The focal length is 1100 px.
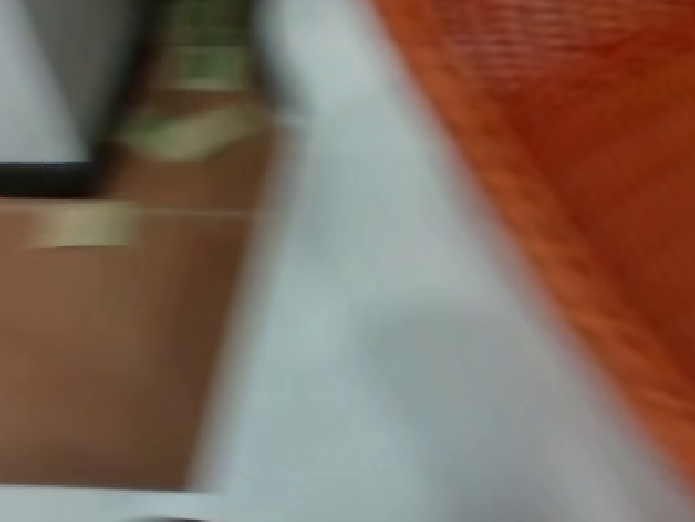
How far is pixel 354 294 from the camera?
1.338 ft

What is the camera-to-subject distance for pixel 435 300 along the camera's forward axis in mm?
402

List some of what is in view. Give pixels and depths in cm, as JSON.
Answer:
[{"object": "brown floor", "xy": [30, 338], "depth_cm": 141.5}]

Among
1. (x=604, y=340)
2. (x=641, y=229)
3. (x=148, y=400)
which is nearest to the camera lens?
(x=604, y=340)

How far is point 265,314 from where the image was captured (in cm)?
40.7

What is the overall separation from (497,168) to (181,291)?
1112 millimetres

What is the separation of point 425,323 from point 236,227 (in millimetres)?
1118

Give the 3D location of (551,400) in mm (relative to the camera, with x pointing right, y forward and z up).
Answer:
(69, 372, -47)

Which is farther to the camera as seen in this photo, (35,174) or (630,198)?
(35,174)

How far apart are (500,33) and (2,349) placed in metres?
1.086

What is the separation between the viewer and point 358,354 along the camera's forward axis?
1.285 ft

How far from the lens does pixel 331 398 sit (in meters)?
0.382

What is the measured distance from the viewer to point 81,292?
145.0cm

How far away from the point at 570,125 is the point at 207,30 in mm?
1359

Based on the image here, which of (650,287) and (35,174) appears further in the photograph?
(35,174)

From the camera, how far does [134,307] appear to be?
1426 millimetres

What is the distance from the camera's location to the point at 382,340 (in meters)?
0.394

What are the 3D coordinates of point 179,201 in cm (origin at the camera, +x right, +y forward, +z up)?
(-23.3, 153.5, 8.2)
